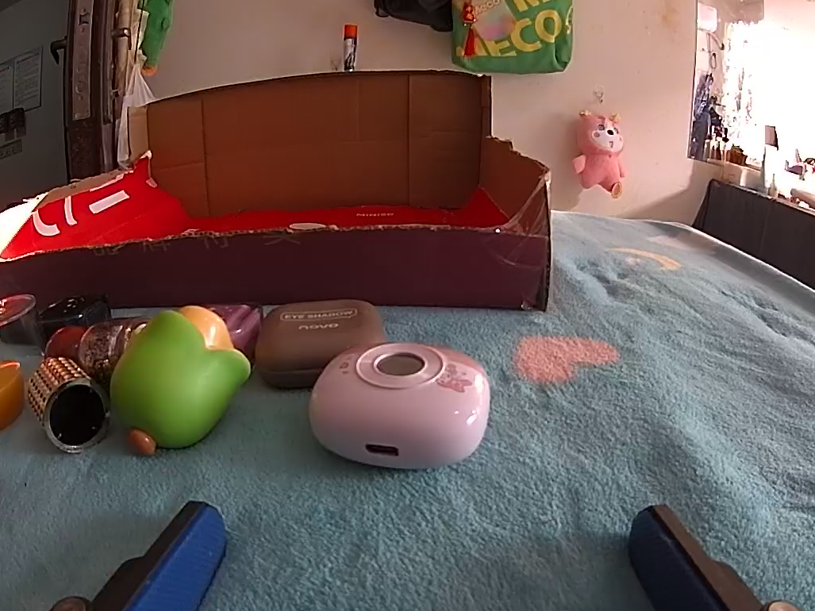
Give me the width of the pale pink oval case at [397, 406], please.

around 4.9 cm

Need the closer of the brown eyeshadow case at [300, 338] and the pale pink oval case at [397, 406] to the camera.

the pale pink oval case

